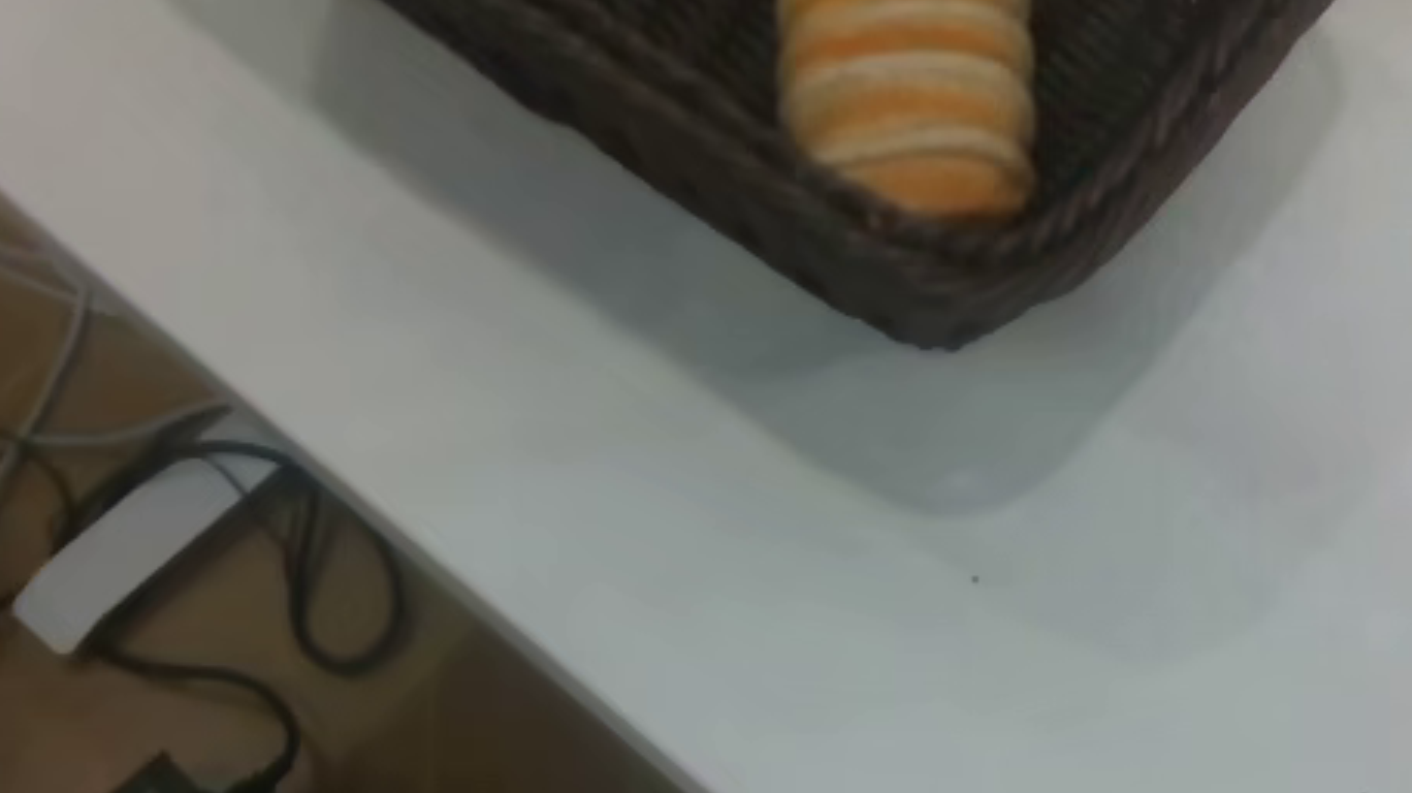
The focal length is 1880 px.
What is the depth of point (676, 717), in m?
0.449
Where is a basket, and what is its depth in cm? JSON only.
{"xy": [1137, 26], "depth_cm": 51.6}
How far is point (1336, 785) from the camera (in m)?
0.447
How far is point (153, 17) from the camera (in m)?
0.529
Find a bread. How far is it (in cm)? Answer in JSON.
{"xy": [902, 10], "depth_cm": 45.3}
